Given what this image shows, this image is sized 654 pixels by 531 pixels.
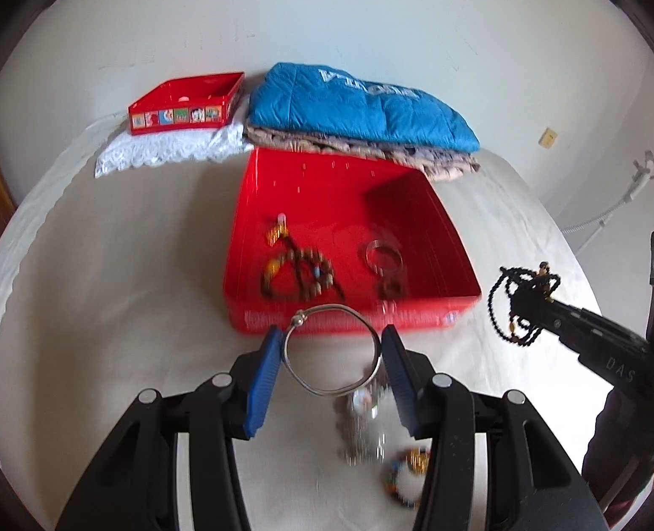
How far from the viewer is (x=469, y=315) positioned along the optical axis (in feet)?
0.978

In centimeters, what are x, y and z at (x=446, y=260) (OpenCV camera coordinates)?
(14.8, -0.7, 30.0)

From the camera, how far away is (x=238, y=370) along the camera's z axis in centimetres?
8.6

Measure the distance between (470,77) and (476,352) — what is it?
0.781 meters

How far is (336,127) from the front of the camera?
410mm

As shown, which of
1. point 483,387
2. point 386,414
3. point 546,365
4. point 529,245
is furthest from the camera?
point 529,245

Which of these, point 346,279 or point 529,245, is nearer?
point 346,279

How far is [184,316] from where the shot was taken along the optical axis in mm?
233

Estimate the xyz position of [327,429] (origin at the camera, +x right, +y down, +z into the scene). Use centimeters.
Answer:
(0.0, 14.5, 19.8)

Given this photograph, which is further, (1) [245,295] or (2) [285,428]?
(1) [245,295]

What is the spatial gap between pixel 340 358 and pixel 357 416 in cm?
6.0

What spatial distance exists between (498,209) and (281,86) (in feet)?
1.710

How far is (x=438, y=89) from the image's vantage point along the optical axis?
593mm

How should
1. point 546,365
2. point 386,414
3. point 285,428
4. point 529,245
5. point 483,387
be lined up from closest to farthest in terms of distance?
point 285,428 < point 386,414 < point 483,387 < point 546,365 < point 529,245

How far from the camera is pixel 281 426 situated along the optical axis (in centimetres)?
19.3

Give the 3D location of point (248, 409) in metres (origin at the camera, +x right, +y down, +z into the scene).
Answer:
(-0.024, 0.044, 0.068)

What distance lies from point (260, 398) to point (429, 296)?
0.882 ft

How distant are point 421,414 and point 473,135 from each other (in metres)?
0.583

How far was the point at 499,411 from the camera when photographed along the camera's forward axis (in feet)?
0.199

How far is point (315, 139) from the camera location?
0.429 meters

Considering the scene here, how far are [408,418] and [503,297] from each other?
354 mm

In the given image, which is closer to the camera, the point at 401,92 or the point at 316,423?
the point at 316,423

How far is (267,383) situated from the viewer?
0.089 meters
